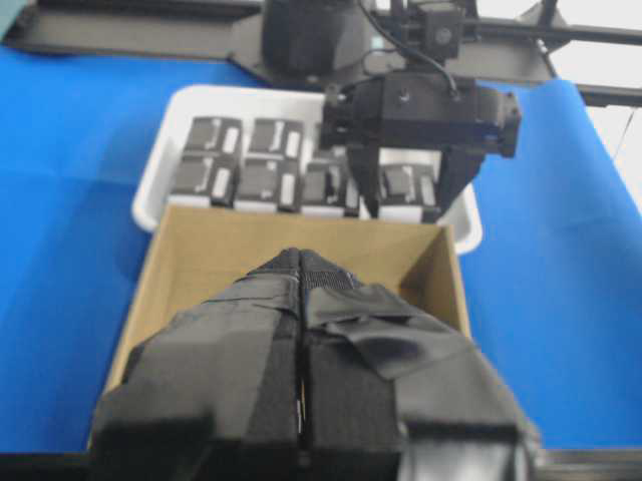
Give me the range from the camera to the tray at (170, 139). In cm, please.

It's about 61.1 centimetres away.

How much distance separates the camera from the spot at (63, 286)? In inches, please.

Its depth is about 19.8 inches.

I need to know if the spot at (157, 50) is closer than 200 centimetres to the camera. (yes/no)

yes

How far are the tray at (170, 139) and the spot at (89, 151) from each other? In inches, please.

It's about 3.5 inches.

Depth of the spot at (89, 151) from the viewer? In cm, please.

63.6 centimetres.

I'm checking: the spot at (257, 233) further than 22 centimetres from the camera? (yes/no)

yes

